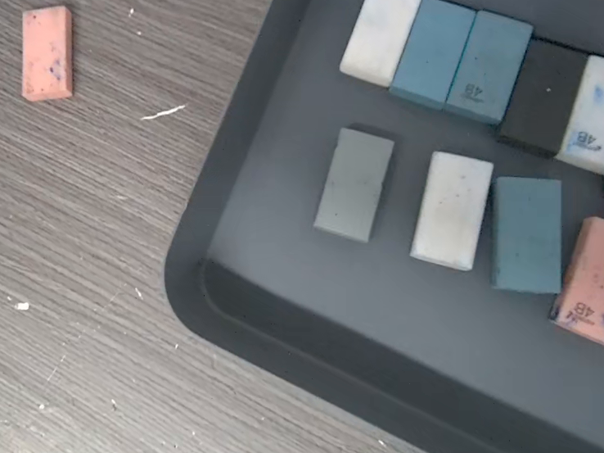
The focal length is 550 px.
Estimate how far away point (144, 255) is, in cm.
27.5
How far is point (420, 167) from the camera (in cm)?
25.5
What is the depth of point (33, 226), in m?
0.29
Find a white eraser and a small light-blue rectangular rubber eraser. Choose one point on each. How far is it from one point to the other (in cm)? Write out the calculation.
White eraser: at (458, 174), depth ≈ 23.8 cm
Small light-blue rectangular rubber eraser: at (442, 24), depth ≈ 24.9 cm
Difference in the image plane ≈ 6.4 cm
Depth difference = 24.9 - 23.8 = 1.1 cm
Distance = √(difference in the image plane² + depth difference²) = √(6.4² + 1.1²) = 6.5 cm
